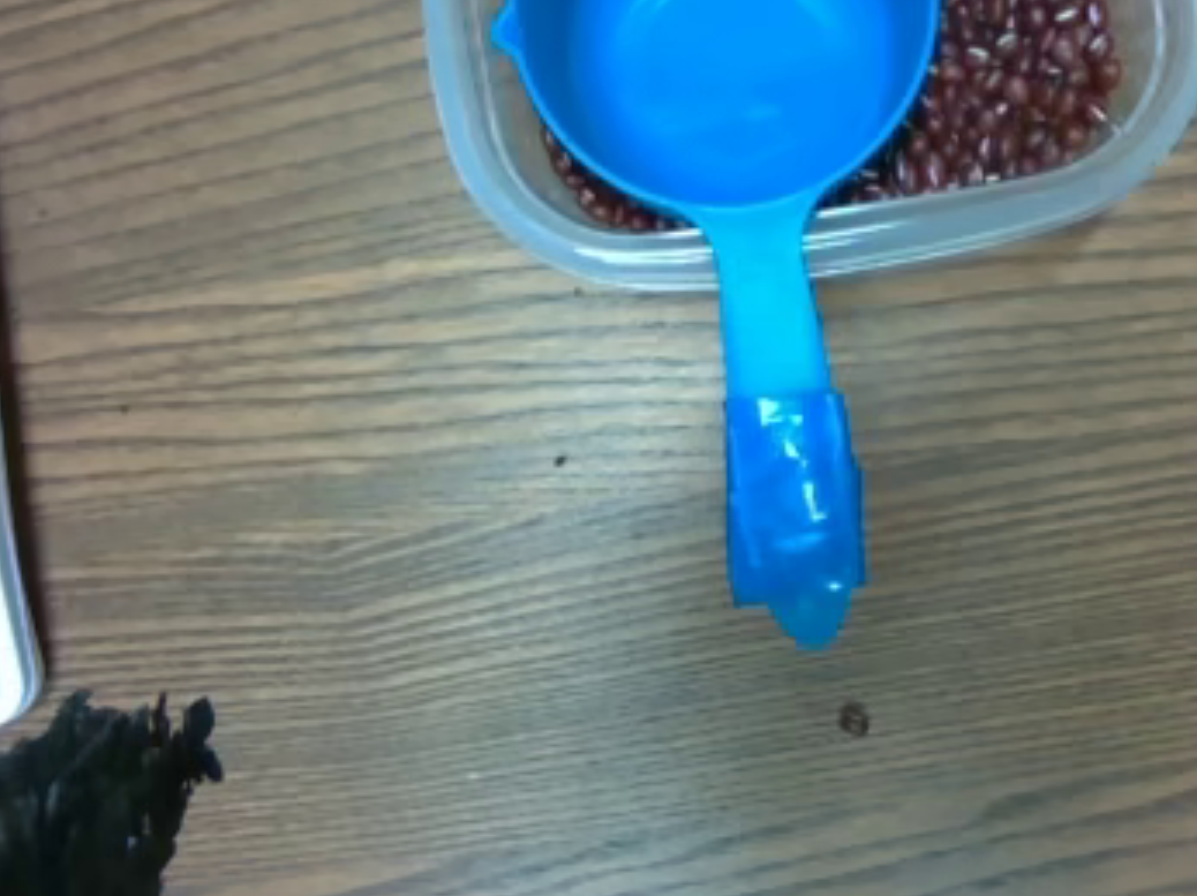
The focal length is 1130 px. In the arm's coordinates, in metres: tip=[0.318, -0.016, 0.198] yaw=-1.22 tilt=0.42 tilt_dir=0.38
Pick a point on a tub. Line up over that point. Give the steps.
Tub: at (1153, 8)
Spot straight below the gripper: (741, 540)
Offset right in the image ~ 0.086 m
Offset up in the image ~ 0.111 m
Image right, in the arm's axes = (cos(yaw), sin(yaw)) = (cos(-1.22), sin(-1.22)) = (0.344, -0.939)
Image up, in the arm's axes = (-sin(yaw), cos(yaw)) = (0.939, 0.344)
Move = offset right * image right + offset up * image up = 0.086 * (0.344, -0.939) + 0.111 * (0.939, 0.344) = (0.134, -0.043) m
Target = tip + move = (0.318, -0.016) + (0.134, -0.043) = (0.452, -0.059) m
Length of the move = sqrt(0.134**2 + (-0.043)**2) = 0.141 m
Lined up already (within 0.02 m)? 0.141 >= 0.02, so no
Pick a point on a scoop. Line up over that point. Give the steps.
Scoop: at (724, 32)
Spot straight below the gripper: (741, 540)
Offset right in the image ~ -0.005 m
Offset up in the image ~ 0.114 m
Image right, in the arm's axes = (cos(yaw), sin(yaw)) = (cos(-1.22), sin(-1.22)) = (0.344, -0.939)
Image up, in the arm's axes = (-sin(yaw), cos(yaw)) = (0.939, 0.344)
Move = offset right * image right + offset up * image up = -0.005 * (0.344, -0.939) + 0.114 * (0.939, 0.344) = (0.105, 0.044) m
Target = tip + move = (0.318, -0.016) + (0.105, 0.044) = (0.423, 0.028) m
Length of the move = sqrt(0.105**2 + 0.044**2) = 0.114 m
Lined up already (within 0.02 m)? 0.114 >= 0.02, so no
